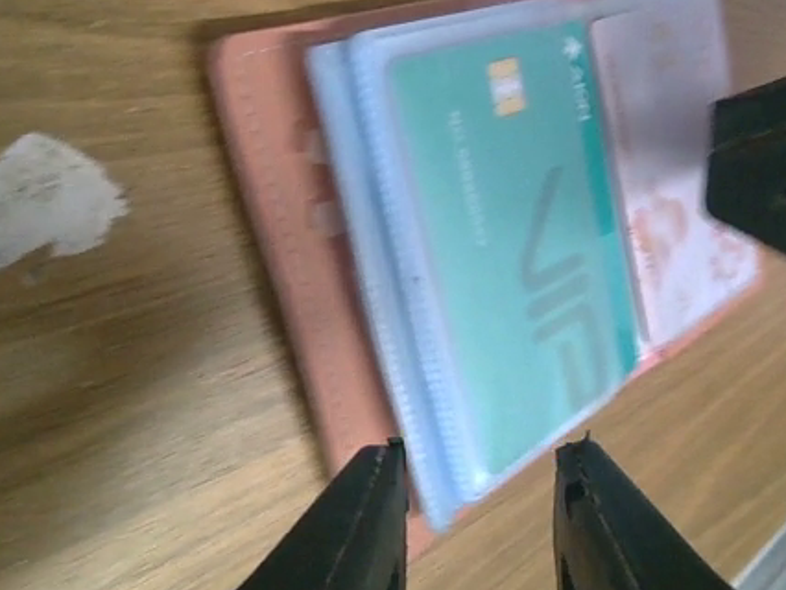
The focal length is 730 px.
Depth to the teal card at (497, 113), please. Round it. 0.14 m
